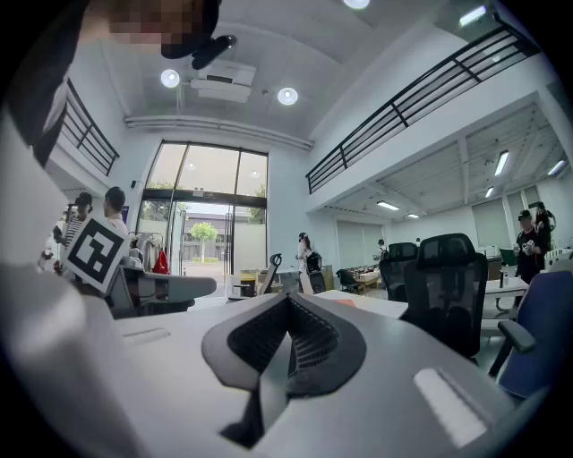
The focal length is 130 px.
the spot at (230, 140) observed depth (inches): 141.4
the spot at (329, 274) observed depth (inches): 148.3
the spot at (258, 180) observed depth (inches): 154.5
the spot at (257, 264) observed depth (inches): 136.9
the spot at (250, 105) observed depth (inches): 119.7
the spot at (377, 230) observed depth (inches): 200.6
